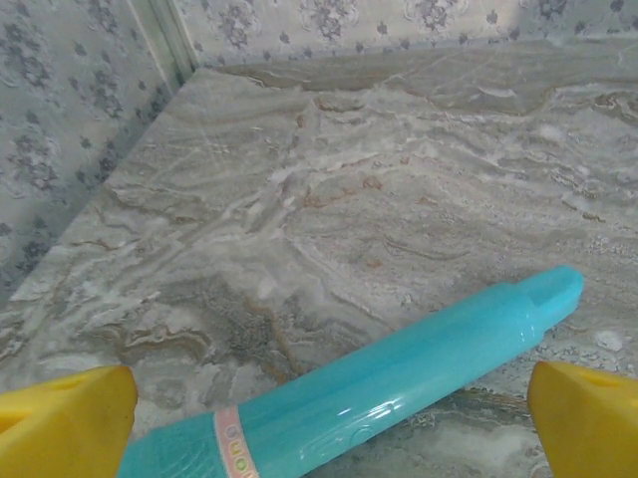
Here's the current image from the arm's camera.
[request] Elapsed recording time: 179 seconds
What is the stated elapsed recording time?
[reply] 179 seconds
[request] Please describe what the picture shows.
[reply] A glossy teal, tube-shaped object with a pale pink lettered band lies on a grey-brown marbled surface between two yellow gripper fingers, with floral-patterned wall coverings in the background.
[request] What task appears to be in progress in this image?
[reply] The gripper appears to be positioned to pick up an object from the surface.
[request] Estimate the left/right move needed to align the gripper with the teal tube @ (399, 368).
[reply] right: 2.8 cm
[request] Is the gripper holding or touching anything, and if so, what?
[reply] The gripper does not appear to be holding anything, as its fingers are open.
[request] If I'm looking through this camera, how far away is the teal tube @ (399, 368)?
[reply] 15.5 cm
